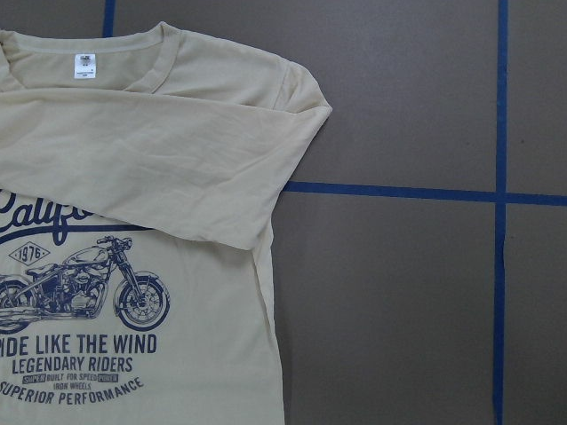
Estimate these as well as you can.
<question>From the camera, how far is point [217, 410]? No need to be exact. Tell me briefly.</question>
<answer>Roughly 38 centimeters from the viewpoint.</answer>
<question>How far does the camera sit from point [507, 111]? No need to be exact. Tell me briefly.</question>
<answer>41 centimeters or so.</answer>
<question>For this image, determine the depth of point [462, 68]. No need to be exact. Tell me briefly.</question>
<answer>It's 41 centimeters away.</answer>
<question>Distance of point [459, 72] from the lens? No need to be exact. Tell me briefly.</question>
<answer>Roughly 41 centimeters.</answer>
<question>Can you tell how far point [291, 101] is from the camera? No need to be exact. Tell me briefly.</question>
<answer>About 40 centimeters.</answer>
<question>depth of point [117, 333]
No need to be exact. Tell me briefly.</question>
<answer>About 38 centimeters from the camera.</answer>
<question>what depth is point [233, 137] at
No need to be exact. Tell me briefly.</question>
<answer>It's about 40 centimeters away.</answer>
